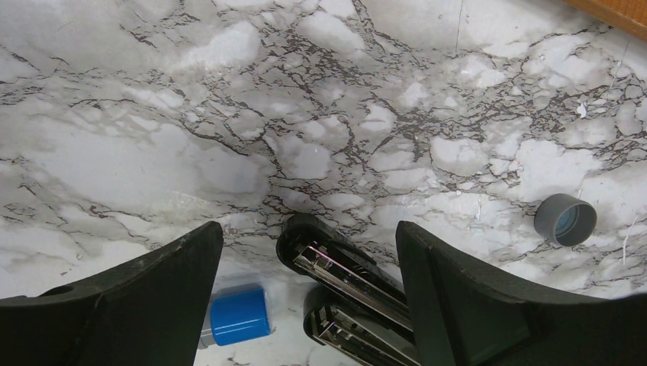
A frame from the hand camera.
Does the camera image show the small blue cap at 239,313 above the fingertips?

No.

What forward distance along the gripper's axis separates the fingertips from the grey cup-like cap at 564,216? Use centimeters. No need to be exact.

Roughly 5 centimeters ahead of the tips.

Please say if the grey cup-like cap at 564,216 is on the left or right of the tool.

Going by the photo, right.

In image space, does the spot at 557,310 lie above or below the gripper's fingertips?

In the 2D image, the spot at 557,310 is below the gripper's fingertips.

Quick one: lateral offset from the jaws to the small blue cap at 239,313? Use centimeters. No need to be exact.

Around 4 centimeters to the left.

